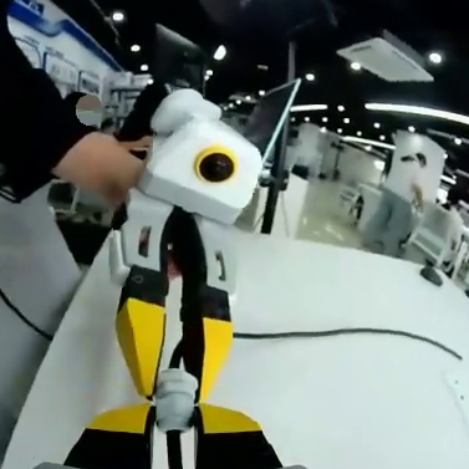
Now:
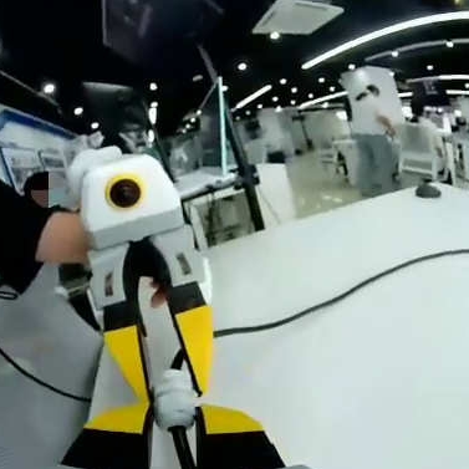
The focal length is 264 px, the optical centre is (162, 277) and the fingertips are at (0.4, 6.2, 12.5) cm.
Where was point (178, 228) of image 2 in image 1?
[227, 224]
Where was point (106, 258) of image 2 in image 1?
[148, 208]
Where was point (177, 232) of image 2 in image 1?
[223, 227]
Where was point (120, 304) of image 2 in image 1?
[152, 272]
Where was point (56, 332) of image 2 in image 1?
[38, 252]
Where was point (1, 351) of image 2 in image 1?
out of view
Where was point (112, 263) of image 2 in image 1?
[153, 217]
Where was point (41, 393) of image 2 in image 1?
[3, 311]
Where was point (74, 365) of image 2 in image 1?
[45, 293]
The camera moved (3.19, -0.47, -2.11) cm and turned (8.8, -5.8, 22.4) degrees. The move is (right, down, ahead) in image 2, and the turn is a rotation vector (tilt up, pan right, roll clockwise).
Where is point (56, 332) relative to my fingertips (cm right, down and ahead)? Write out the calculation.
Match in image 1: (38, 252)
Lens distortion: large, but it mostly cancels out here
Corrected for the turn = (38, 252) rotated by (-8.8, 5.8, -22.4) degrees = (75, 334)
Parallax in x = 75 - 56 = 19 px
Pixels from centre = 75 - 162 = -87 px
Depth = (focal length · move right - pixels from centre · move ahead) / parallax = (264 · 3.19 - (-87) · (-2.11)) / 19 = (842.16 - 183.57) / 19 = 658.59 / 19 = 34.7 cm
Right of the camera ≈ -14.9 cm
Down from the camera ≈ 7.8 cm
From the fingertips = (right, down, depth) - fingertips = (-14.9, 7.8, 34.7) - (0.4, 6.2, 12.5) = (-15.3, 1.6, 22.2) cm
Between the fingers? no
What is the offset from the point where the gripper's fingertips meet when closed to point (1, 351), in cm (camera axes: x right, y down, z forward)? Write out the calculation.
Match in image 1: out of view, so can't triangulate
Depth by eye ≈ 24.6 cm
Right of the camera ≈ -17.8 cm
Down from the camera ≈ 8.2 cm
From the fingertips = (right, down, depth) - fingertips = (-17.8, 8.2, 24.6) - (0.4, 6.2, 12.5) = (-18.2, 2.0, 12.1) cm
Between the fingers? no
